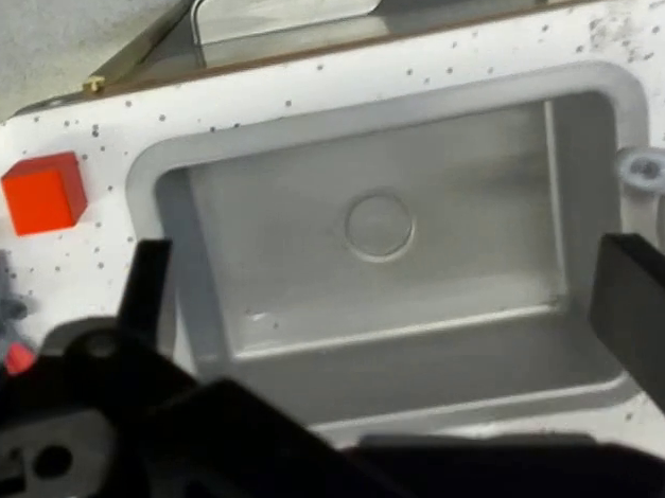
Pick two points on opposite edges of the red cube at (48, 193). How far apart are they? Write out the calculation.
Physical span ≈ 3.6 cm
Opposite edges: (6, 202), (83, 187)
Span in pixels = √((83 − 6)² + (202 − 187)²) = 78 px
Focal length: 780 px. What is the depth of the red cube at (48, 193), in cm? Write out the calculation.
Depth = focal length × physical span / span in pixels = 780 × 3.6 / 78 = 36.0 cm
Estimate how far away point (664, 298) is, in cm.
13.4
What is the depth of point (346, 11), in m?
0.467
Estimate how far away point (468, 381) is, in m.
0.429
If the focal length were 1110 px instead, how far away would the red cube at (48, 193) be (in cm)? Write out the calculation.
Depth = focal length × physical span / span in pixels = 1110 × 3.6 / 78 = 51.2 cm
